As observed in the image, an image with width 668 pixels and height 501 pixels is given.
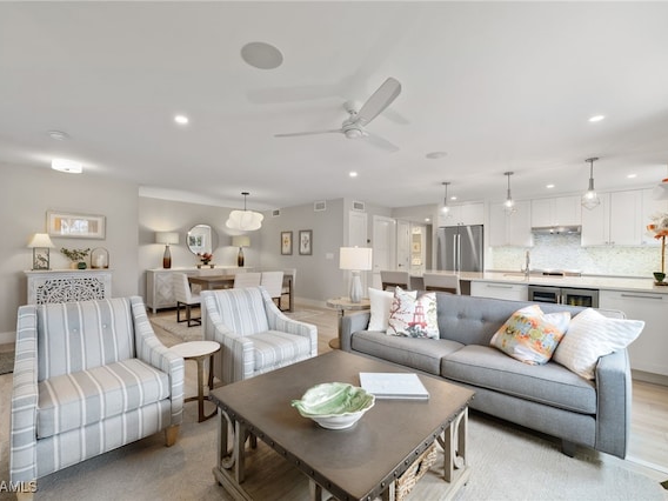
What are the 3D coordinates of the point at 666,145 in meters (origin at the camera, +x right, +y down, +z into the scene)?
(3.48, -1.10, 3.23)

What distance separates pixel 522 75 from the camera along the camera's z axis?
2.02 meters

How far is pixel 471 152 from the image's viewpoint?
353 centimetres

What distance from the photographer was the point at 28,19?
156cm

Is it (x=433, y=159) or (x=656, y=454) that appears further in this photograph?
(x=433, y=159)

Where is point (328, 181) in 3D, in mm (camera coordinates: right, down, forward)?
(-89, -1125, 5023)

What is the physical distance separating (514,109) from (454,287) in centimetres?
213

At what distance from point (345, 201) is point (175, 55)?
4.72 metres

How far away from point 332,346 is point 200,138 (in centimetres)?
252

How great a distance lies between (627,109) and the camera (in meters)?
2.46

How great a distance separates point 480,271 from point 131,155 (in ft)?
20.9

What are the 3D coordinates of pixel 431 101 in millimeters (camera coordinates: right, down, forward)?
(747, -1146, 2371)

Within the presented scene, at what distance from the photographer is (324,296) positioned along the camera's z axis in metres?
6.78

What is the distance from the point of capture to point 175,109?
8.24 feet

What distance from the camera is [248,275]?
5228 mm

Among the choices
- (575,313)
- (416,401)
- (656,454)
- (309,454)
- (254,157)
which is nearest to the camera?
(309,454)

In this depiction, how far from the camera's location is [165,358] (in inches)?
76.9

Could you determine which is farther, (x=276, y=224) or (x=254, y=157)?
(x=276, y=224)

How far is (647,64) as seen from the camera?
1.88 meters

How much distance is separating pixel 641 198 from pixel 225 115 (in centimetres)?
637

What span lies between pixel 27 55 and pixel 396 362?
3.25m

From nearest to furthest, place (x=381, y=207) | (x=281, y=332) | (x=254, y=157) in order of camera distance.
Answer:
(x=281, y=332)
(x=254, y=157)
(x=381, y=207)

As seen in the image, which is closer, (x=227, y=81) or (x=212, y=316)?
(x=227, y=81)
